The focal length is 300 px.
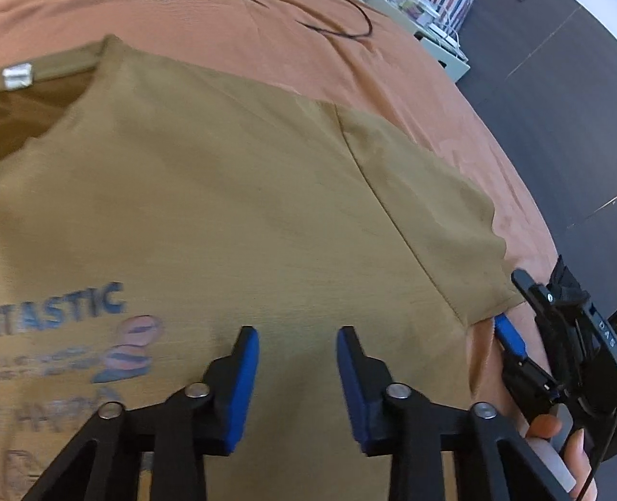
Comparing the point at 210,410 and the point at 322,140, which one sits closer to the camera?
the point at 210,410

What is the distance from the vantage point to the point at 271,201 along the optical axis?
171 millimetres

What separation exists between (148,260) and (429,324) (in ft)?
0.56

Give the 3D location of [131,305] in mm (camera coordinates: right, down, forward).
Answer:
(-80, 25, 114)

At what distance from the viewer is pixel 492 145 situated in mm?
392

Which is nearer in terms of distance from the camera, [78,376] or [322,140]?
[78,376]

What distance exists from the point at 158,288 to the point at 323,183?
0.12m

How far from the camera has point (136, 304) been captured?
116mm

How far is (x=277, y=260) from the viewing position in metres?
0.16

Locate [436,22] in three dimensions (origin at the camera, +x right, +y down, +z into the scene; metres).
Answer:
(0.567, -0.983, 0.903)

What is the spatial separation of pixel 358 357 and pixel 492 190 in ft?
1.11

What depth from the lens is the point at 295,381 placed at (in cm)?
13.3

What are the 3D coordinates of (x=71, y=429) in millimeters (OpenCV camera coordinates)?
(-96, 73, 74)

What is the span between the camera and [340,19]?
0.29m

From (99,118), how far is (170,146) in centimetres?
5.7

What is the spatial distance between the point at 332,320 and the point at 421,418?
0.09m

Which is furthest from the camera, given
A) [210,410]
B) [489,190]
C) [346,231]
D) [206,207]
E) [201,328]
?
[489,190]

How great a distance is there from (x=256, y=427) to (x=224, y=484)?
0.107ft

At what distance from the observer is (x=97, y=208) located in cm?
12.3

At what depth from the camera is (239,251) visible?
15.0 centimetres

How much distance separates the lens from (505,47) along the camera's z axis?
864mm

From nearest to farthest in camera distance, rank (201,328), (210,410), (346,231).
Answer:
(210,410)
(201,328)
(346,231)
